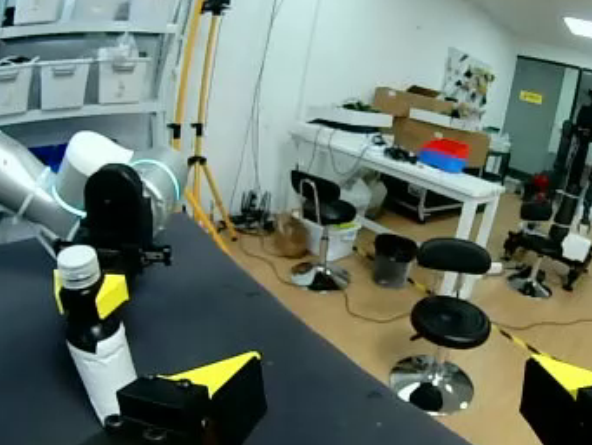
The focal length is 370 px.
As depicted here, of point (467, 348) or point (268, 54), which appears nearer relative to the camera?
point (467, 348)

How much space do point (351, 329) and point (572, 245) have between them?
1777 mm

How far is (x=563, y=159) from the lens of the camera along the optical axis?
7.241ft

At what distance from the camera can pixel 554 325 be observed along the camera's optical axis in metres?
1.665

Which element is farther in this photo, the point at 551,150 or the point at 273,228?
the point at 551,150

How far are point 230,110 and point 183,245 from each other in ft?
6.170

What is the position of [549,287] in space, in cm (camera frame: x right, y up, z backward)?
(174.0, -45.6, -207.2)

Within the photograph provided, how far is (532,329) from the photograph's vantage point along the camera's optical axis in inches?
65.31

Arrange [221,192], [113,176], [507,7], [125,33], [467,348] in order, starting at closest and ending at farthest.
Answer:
[113,176] → [467,348] → [125,33] → [221,192] → [507,7]

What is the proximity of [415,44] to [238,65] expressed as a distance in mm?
1809

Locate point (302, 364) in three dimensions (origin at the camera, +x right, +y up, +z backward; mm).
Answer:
(3, -186, -464)

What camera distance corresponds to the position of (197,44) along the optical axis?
207.9 centimetres

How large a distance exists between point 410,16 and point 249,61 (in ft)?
5.460

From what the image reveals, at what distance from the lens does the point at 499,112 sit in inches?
170.09

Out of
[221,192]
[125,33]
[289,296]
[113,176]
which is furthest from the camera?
[221,192]

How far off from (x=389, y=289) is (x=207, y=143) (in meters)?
1.547

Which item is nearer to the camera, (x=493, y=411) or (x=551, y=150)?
(x=493, y=411)

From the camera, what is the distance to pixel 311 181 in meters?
1.750

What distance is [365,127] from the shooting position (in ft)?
7.298

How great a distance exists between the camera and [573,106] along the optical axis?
3.564 metres

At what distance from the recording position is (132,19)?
152.2 centimetres

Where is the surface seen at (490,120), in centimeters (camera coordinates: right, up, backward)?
(253.2, 141.9, -427.9)

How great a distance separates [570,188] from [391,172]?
148.8 cm
